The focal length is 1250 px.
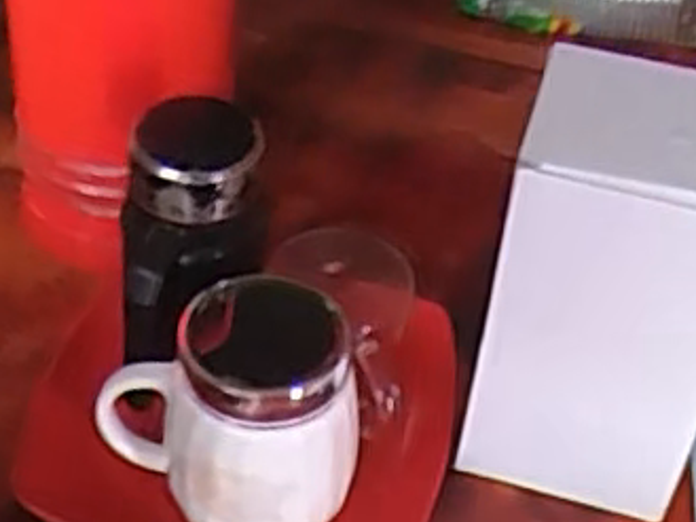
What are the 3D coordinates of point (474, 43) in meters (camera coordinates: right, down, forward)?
(0.098, -0.170, 0.970)

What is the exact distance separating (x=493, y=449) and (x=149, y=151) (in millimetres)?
231

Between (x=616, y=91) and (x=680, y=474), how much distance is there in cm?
18.8

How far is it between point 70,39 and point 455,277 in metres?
0.291

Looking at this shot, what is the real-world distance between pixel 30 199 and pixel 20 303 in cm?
6.7

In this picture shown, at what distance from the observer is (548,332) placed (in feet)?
1.929

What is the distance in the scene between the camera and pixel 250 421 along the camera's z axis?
1.755ft

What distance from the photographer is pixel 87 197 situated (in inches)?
27.78

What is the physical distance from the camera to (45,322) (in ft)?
2.309

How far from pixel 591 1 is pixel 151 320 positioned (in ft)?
1.752

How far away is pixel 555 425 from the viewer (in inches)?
24.28

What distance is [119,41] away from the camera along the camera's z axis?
0.625m

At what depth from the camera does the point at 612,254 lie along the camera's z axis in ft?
1.780

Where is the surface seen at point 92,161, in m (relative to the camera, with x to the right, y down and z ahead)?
(-0.142, -0.055, 0.683)

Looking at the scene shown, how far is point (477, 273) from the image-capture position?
786mm

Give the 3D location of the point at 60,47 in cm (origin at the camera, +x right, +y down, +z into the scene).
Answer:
(-15.0, -11.1, 64.0)

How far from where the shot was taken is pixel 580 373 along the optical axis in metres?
0.596
